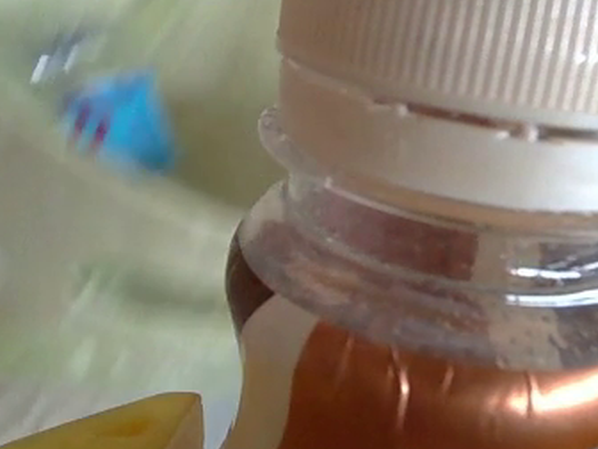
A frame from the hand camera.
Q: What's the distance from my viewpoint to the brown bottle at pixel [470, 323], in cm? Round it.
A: 6 centimetres
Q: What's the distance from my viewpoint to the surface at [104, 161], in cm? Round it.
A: 17 centimetres
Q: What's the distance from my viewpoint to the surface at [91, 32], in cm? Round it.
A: 41 centimetres
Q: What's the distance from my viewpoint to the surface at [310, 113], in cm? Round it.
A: 6 centimetres
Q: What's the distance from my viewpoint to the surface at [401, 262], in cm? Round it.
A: 6 centimetres
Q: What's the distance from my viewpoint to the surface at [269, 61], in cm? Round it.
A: 40 centimetres
